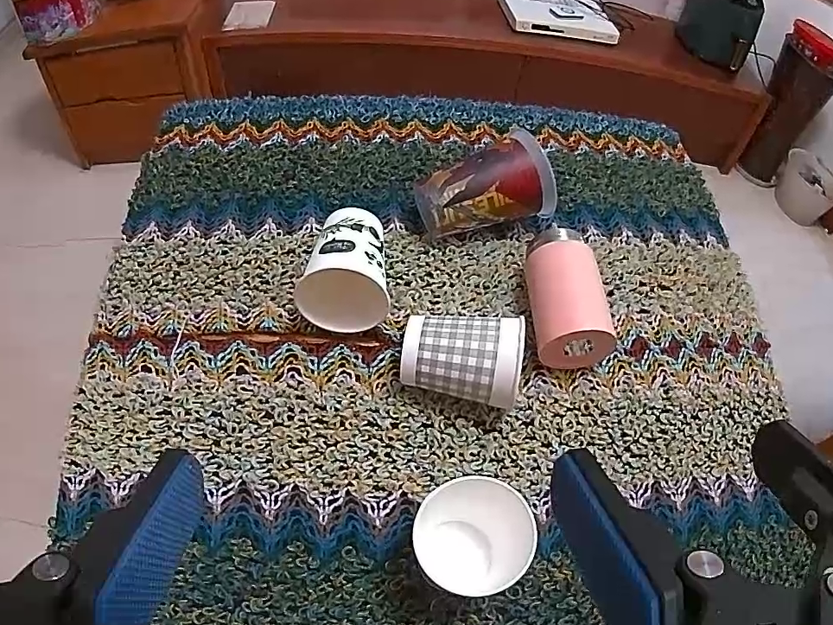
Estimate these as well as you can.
Is the white panda-print cup at x=343, y=290 the wrong answer to 'which is more to the right in this image, the white panda-print cup at x=343, y=290 or the pink tumbler?'
=> yes
In the camera view, does sliding the pink tumbler away from the white panda-print cup at x=343, y=290 mean moving it right or left?
=> right
